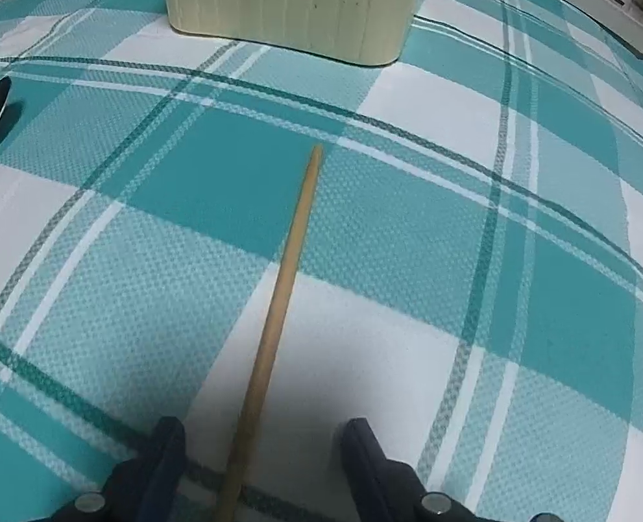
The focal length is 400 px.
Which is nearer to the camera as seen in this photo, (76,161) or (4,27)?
(76,161)

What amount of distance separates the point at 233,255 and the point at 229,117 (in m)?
0.08

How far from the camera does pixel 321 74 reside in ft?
0.69

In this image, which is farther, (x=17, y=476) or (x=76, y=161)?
(x=76, y=161)

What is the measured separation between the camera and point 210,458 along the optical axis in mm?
108

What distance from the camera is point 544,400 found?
0.13 metres

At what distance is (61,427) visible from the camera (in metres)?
0.10

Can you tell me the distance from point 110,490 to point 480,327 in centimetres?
13.4

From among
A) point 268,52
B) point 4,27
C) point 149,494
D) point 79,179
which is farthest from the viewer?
point 4,27

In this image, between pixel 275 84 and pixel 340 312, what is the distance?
13.3 centimetres

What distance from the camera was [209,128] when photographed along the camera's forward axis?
0.584ft

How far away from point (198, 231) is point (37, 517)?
0.400 feet

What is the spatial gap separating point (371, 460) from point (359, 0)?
0.21m

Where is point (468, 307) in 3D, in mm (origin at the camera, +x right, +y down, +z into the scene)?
(58, 16, 148)

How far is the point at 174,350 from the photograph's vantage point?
0.12 metres

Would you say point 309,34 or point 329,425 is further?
point 309,34

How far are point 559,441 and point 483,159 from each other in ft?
0.45

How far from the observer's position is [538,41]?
30.8cm

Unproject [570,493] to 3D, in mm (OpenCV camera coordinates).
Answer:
(102, 83, 114)

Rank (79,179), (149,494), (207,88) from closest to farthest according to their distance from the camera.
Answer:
(149,494)
(79,179)
(207,88)

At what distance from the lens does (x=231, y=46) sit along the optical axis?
8.64 inches

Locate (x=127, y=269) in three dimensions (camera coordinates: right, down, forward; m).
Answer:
(-0.072, 0.002, 0.136)

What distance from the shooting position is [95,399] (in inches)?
4.35
